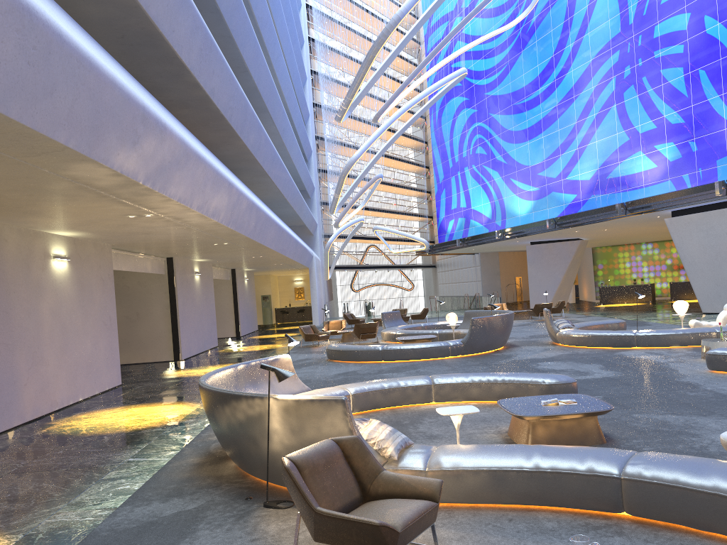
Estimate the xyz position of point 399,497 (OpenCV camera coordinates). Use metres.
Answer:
(0.26, 1.48, 4.58)

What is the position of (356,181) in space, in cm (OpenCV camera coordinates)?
(-36, -602, 3362)

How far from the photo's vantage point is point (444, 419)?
8.82m

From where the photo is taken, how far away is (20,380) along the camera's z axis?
10859mm

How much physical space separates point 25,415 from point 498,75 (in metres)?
33.4

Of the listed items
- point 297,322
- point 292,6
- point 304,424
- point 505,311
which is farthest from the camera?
point 297,322

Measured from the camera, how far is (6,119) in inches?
198

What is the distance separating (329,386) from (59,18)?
337 inches

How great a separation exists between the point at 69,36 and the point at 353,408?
20.1ft

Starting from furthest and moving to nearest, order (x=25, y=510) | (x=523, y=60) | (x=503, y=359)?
(x=523, y=60) → (x=503, y=359) → (x=25, y=510)

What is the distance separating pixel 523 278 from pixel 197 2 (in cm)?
4316

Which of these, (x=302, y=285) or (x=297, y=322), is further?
(x=302, y=285)

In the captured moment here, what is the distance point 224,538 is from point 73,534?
4.64ft

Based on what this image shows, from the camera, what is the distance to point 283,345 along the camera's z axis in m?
24.3

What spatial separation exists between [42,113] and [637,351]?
1335 cm

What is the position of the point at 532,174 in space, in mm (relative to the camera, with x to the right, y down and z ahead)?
(9314, -6553, 34613)

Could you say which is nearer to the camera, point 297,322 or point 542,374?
point 542,374

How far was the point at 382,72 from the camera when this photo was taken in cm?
2494

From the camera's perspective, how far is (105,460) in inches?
310

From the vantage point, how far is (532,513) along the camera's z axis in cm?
504

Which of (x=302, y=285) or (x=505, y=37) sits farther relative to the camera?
(x=302, y=285)

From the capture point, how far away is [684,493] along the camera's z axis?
14.5 feet

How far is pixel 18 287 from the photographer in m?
11.0
